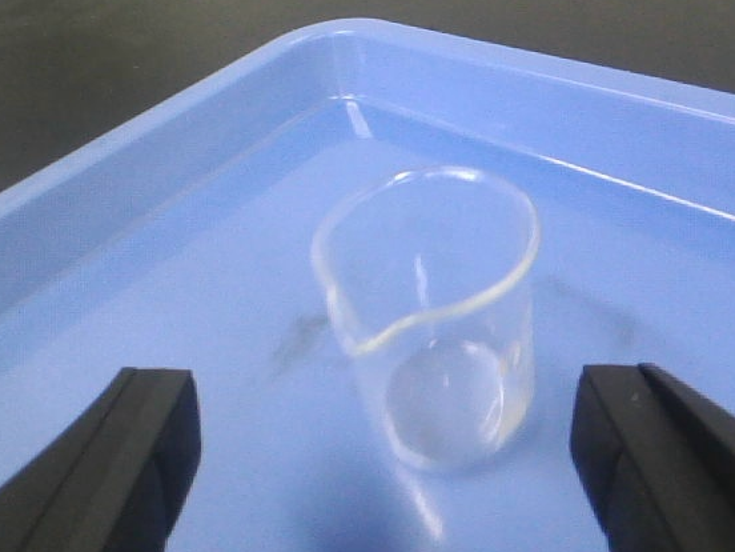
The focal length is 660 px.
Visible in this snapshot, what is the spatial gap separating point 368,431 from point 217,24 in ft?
1.078

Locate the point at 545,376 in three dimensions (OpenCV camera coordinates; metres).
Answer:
(0.049, 0.028, 0.183)

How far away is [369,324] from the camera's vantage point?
0.208 m

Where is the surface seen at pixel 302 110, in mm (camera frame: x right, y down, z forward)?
(-29, -74, 289)

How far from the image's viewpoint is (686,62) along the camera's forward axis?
299 mm

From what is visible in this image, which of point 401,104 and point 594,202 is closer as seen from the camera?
point 594,202

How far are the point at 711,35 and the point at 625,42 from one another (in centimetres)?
4.0

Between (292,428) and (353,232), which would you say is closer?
(292,428)

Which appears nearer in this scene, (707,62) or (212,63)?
(707,62)

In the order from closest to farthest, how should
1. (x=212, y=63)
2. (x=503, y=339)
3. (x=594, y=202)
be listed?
(x=503, y=339), (x=594, y=202), (x=212, y=63)

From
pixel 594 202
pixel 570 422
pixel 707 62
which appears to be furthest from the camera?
pixel 707 62

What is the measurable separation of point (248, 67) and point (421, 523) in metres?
0.197

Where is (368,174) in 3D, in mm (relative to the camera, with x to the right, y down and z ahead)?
(0, -42, 266)

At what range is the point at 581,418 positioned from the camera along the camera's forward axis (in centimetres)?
12.2

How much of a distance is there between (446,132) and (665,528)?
192mm

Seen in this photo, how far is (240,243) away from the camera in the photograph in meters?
0.248

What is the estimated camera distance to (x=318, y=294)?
0.221 meters

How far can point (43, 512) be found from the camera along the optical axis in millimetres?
77

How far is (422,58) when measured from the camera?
26.2cm

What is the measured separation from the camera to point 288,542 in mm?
163

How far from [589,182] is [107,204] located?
0.174 m

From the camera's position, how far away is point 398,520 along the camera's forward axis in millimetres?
161

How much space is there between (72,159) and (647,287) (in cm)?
20.4
